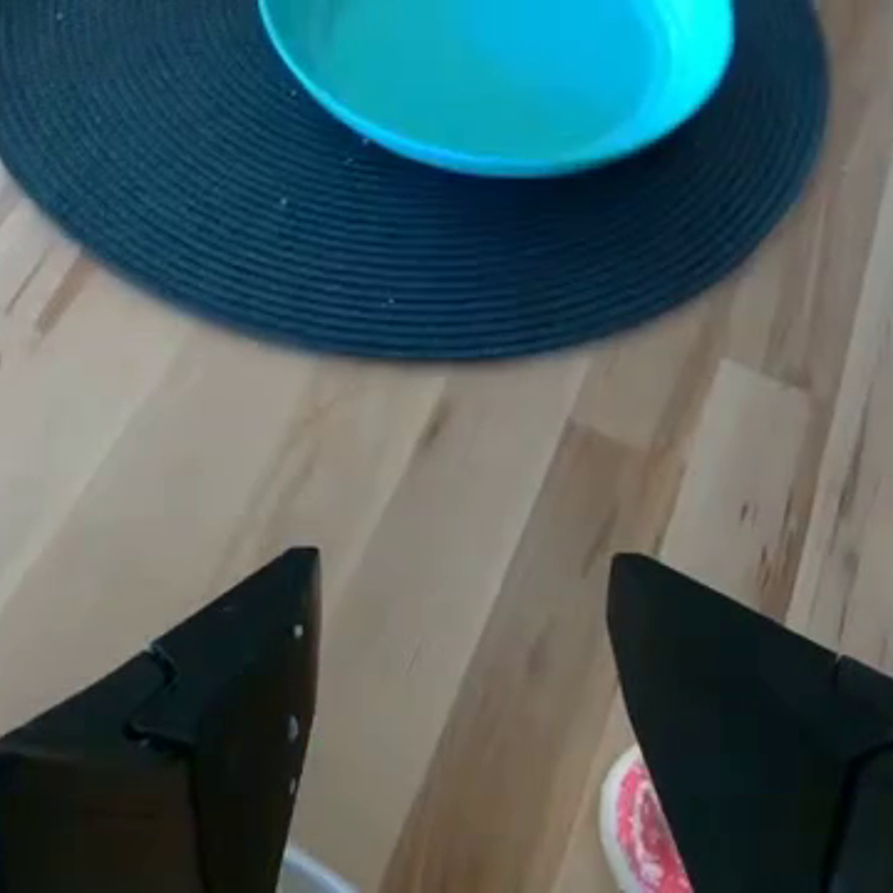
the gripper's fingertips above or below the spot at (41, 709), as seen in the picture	above
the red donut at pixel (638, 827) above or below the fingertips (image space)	below
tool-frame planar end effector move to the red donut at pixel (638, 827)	2 inches to the right and 4 inches down
